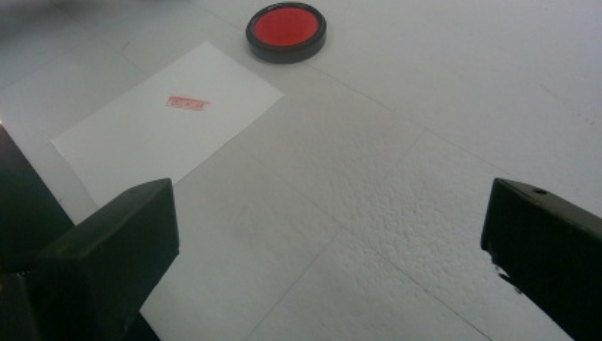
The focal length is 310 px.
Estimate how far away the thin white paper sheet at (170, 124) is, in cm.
22.7
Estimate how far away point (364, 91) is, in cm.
23.3
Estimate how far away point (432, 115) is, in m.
0.217
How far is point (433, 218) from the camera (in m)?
0.178
